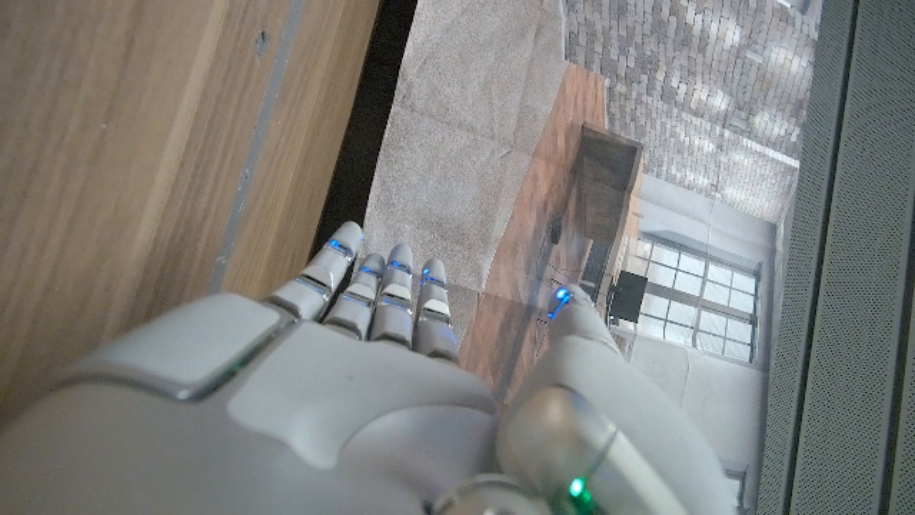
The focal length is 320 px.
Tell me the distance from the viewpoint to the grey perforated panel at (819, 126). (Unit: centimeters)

63.8

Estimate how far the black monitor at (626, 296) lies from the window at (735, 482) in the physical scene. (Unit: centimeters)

38.3

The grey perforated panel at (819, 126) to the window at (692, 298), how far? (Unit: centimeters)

44.3

